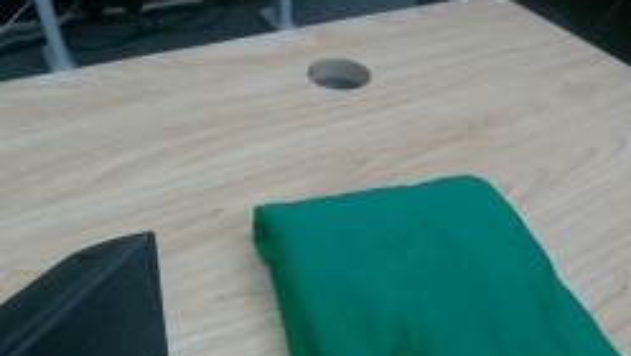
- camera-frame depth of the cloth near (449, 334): 22 centimeters
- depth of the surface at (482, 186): 29 centimeters
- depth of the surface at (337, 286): 24 centimeters
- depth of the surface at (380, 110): 40 centimeters
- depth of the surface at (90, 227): 31 centimeters
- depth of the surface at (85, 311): 7 centimeters
